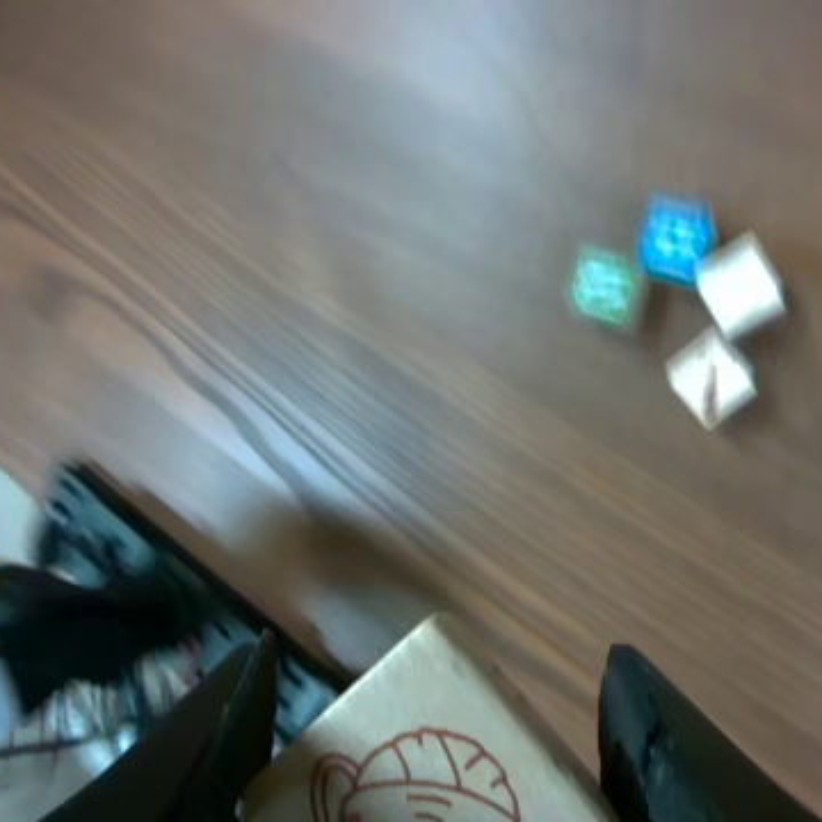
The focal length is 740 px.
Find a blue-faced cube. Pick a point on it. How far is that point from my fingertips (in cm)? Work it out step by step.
Where the fingertips would meet: at (438, 681), depth ≈ 9.5 cm
Blue-faced cube: at (679, 236), depth ≈ 35.5 cm
Forward = object depth − fingertip depth = 35.5 − 9.5 = 26.0 cm
Right of the fingertips ≈ 11.5 cm
Down from the fingertips ≈ -11.8 cm
Total distance = √(forward² + right² + down²) = √(26.0² + 11.5² + (-11.8)²) = 30.8 cm
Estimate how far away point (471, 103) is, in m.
0.430
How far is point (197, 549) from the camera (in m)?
0.540
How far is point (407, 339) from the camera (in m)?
0.456
